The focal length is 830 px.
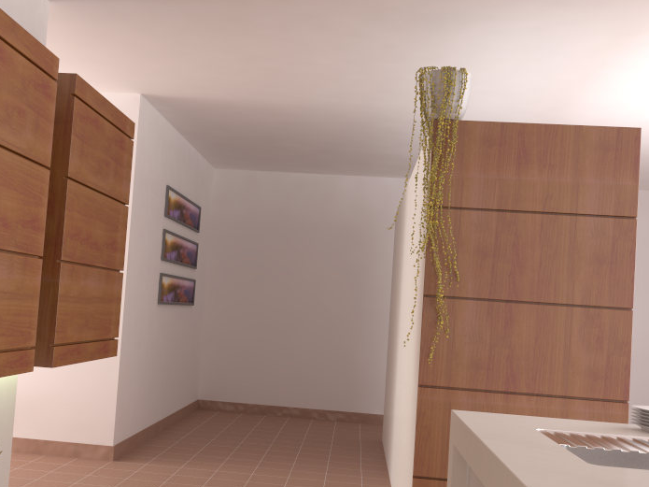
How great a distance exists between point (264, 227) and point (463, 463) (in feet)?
19.6

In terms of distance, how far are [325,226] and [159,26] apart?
14.7 feet

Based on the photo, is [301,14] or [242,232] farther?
[242,232]

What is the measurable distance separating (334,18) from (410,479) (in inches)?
86.4

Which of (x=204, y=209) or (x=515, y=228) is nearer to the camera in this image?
(x=515, y=228)

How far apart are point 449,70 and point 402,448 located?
6.74ft

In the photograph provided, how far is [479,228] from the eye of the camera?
12.3 ft

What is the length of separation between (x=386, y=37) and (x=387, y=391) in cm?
335

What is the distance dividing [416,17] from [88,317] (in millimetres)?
2052

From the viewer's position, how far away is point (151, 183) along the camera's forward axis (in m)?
6.07

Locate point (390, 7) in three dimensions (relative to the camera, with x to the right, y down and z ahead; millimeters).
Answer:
(299, -1074, 3820)

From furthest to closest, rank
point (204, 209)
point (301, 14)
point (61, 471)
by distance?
point (204, 209) → point (61, 471) → point (301, 14)

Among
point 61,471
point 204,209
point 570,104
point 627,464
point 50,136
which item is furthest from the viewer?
point 204,209

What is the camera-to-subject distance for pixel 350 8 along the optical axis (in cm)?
387

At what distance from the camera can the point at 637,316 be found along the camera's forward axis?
8337 mm

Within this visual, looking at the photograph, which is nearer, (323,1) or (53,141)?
(53,141)

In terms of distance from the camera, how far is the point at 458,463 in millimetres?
2723

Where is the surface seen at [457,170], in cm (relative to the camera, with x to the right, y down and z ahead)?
(59, -33, 378)

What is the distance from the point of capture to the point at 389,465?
18.7ft

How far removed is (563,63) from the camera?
4520 mm

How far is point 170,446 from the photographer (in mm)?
6160

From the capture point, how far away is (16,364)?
2.88 meters

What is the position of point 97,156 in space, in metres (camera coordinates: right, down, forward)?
(-1.02, -0.39, 3.66)
